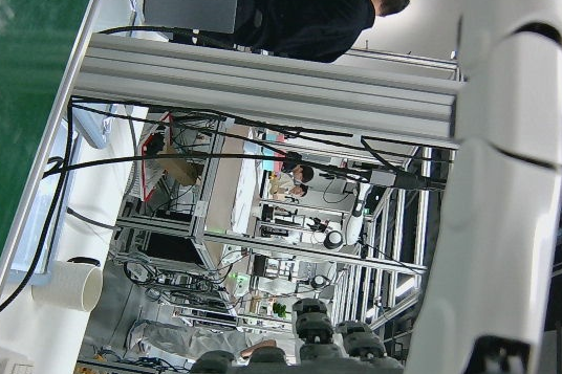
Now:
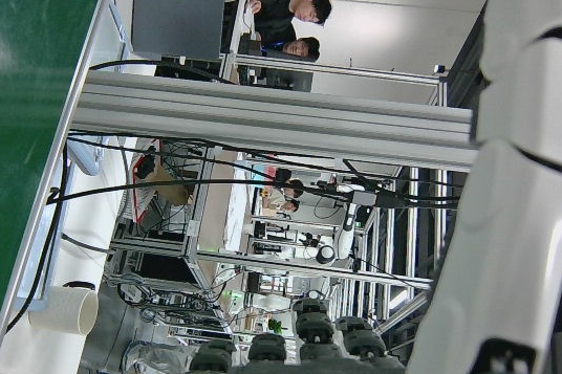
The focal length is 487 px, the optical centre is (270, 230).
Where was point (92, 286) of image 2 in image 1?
[97, 262]
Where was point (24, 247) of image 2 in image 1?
[20, 215]
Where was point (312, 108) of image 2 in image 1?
[327, 80]
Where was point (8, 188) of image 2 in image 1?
[3, 149]
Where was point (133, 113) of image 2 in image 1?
[141, 80]
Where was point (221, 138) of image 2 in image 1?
[231, 109]
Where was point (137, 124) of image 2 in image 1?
[144, 91]
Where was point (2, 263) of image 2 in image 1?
out of view
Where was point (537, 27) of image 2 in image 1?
moved
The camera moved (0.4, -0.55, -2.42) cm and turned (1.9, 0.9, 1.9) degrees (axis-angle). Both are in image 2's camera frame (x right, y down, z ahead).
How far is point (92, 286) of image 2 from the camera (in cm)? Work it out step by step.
Same point in image 1: (97, 262)
Lens distortion: small
With the camera's turn undone = (97, 262) rotated by (-1.9, -0.9, -1.9) degrees = (89, 284)
Disparity in x = 89 - 92 = -3 px, too small to triangulate
Depth by eye ≈ 94.5 cm
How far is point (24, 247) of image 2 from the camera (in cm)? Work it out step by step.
Same point in image 1: (20, 215)
Lens distortion: small
With the camera's turn undone = (20, 215) rotated by (-1.9, -0.9, -1.9) degrees = (10, 240)
Disparity in x = 10 - 24 = -14 px
Pixels from centre = 10 - 270 = -260 px
Depth = (focal length × move right - pixels from centre × move ahead) / disparity = (487 × 0.4 - (-260) × (-2.42)) / (-14) = (194.8 - 629.2) / (-14) = -434.4 / (-14) = 31.0 cm
